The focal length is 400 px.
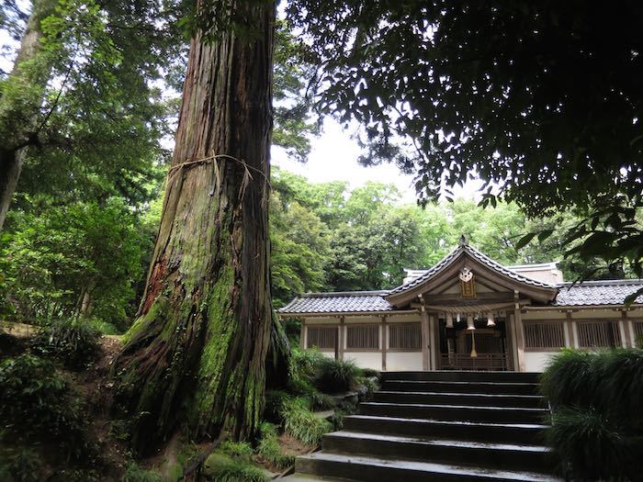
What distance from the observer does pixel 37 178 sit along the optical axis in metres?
8.45

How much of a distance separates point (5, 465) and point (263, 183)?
3480 millimetres

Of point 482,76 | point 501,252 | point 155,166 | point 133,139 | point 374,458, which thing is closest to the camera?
point 482,76

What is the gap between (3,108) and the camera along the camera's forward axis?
21.1 ft

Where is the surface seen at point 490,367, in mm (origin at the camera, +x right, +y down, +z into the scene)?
(6085, 4577, 14484)

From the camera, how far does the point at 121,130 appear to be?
24.6 feet

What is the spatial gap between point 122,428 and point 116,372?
470 mm

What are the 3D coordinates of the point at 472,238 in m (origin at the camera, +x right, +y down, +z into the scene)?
(10.62, -0.19, 28.19)

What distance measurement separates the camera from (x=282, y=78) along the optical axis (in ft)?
45.7

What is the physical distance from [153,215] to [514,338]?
1395 cm

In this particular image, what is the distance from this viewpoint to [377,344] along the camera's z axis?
13984 millimetres

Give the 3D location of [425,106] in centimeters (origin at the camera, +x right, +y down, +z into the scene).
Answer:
(77, -99, 297)

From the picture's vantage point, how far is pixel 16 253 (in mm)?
4898

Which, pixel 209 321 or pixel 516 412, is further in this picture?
pixel 516 412

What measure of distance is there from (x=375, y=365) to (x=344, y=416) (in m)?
8.21

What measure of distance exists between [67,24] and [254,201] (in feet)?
13.9

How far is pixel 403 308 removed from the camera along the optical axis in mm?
13031

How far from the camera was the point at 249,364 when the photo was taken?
4.09 m

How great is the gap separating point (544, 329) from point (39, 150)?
13652mm

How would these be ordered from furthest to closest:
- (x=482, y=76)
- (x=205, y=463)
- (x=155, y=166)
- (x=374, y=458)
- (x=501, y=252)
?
(x=501, y=252)
(x=155, y=166)
(x=374, y=458)
(x=205, y=463)
(x=482, y=76)

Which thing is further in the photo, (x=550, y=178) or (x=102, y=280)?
(x=102, y=280)

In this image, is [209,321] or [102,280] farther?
[102,280]

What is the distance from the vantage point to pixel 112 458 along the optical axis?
301 cm
